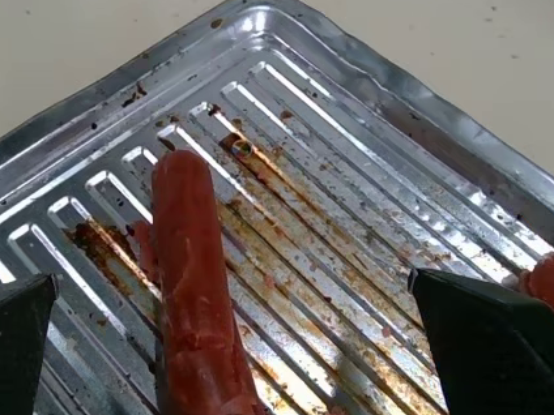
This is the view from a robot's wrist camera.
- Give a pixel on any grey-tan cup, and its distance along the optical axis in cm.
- no grey-tan cup in this image
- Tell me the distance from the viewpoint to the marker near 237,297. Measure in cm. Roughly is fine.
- no marker in this image
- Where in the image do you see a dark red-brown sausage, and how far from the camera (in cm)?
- 200,350, 11 centimetres
